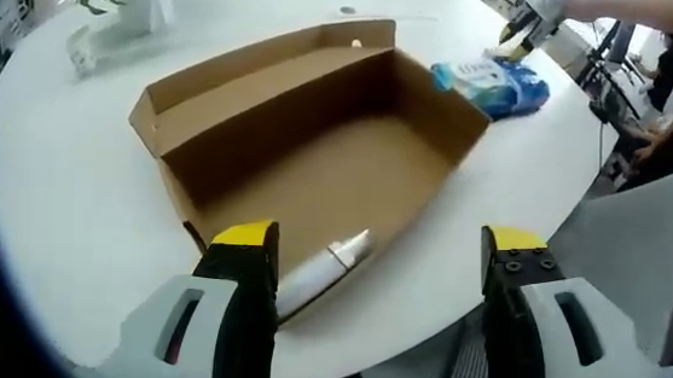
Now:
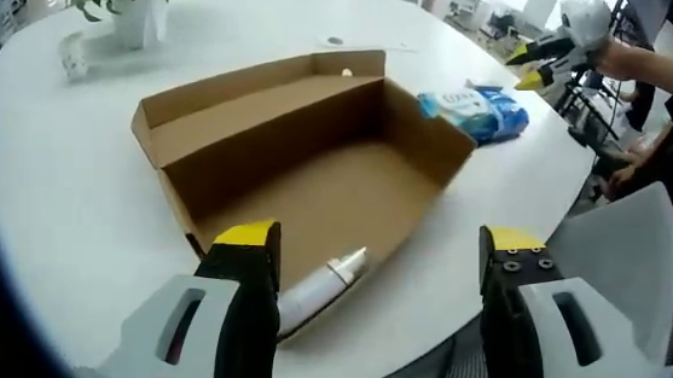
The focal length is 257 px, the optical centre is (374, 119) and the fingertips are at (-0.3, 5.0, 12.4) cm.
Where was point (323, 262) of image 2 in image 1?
[324, 246]
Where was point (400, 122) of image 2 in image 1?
[411, 94]
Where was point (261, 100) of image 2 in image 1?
[268, 77]
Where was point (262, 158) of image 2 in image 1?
[266, 138]
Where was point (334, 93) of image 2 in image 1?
[342, 66]
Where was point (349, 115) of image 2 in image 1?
[358, 87]
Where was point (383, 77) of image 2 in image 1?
[393, 48]
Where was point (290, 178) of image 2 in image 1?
[297, 156]
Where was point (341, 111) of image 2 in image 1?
[349, 84]
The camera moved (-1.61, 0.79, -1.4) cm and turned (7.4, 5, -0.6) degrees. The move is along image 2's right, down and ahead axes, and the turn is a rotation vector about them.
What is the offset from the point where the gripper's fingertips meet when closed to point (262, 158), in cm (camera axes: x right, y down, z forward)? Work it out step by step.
Same point in image 1: (266, 138)
Lens distortion: small
Corrected for the turn = (266, 138) rotated by (-7.4, -5, 0.6) degrees = (236, 172)
Parallax in x = 236 - 262 = -26 px
Pixels from centre = 236 - 374 = -138 px
Depth = (focal length * move right - pixels from centre * move ahead) / parallax = (257 * (-1.61) - (-138) * (-1.4)) / (-26) = (-413.77 - 193.2) / (-26) = -606.97 / (-26) = 23.3 cm
Right of the camera ≈ -11.0 cm
Down from the camera ≈ 3.8 cm
From the fingertips = (right, down, depth) - fingertips = (-11.0, 3.8, 23.3) - (-0.3, 5.0, 12.4) = (-10.7, -1.2, 10.9) cm
Would closing now pinch that exact spot? no
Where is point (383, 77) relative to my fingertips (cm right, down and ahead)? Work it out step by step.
Same point in image 1: (393, 48)
Lens distortion: small
Corrected for the turn = (393, 48) rotated by (-7.4, -5, 0.6) degrees = (371, 83)
Parallax in x = 371 - 383 = -12 px
Pixels from centre = 371 - 374 = -3 px
Depth = (focal length * move right - pixels from centre * move ahead) / parallax = (257 * (-1.61) - (-3) * (-1.4)) / (-12) = (-413.77 - 4.2) / (-12) = -417.97 / (-12) = 34.8 cm
Right of the camera = (x - centre x) * depth / focal length = (383 - 374) * 34.8 / 257 = 1.2 cm
Down from the camera = (y - centre y) * depth / focal length = (77 - 119) * 34.8 / 257 = -5.7 cm
From the fingertips = (right, down, depth) - fingertips = (1.2, -5.7, 34.8) - (-0.3, 5.0, 12.4) = (1.5, -10.7, 22.4) cm
Would closing now pinch that exact spot? no
